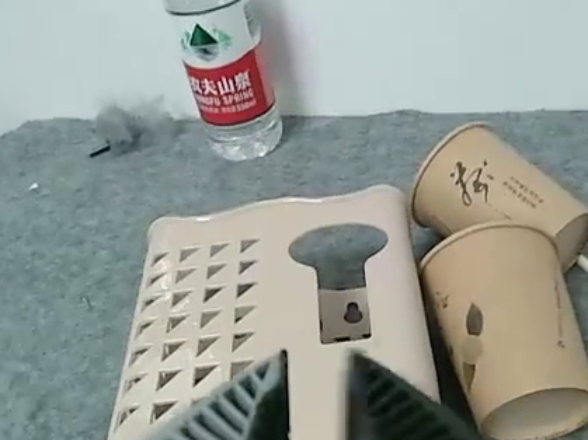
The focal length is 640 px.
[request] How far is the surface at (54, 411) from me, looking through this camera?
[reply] 0.356 m
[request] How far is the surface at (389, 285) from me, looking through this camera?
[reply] 0.306 m
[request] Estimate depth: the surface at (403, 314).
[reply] 0.293 m
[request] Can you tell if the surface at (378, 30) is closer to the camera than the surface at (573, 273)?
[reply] no
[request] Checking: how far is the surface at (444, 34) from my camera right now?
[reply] 0.507 m
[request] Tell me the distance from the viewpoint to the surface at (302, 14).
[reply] 0.527 m
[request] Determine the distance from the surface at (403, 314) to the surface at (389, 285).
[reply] 0.019 m
